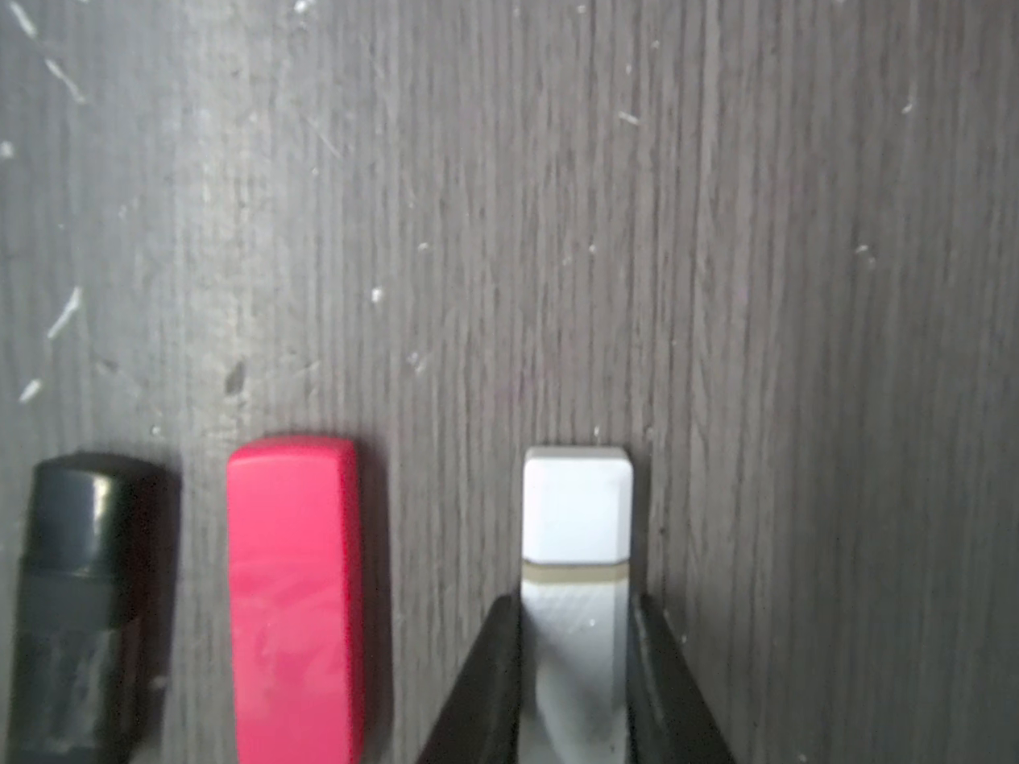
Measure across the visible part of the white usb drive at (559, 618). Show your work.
Real size ≈ 1.7 cm
Endpoints: (523, 618), (627, 620)
Size in the image = √((627 − 523)² + (620 − 618)²) = 104 px
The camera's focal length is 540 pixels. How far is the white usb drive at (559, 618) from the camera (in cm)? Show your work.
Distance = focal length × real size / size in the image = 540 × 1.7 / 104 = 8.8 cm
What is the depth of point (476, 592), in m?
0.10
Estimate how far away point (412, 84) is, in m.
0.09
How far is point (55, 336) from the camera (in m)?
0.09
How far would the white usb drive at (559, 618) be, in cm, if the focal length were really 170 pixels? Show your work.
Distance = focal length × real size / size in the image = 170 × 1.7 / 104 = 2.8 cm
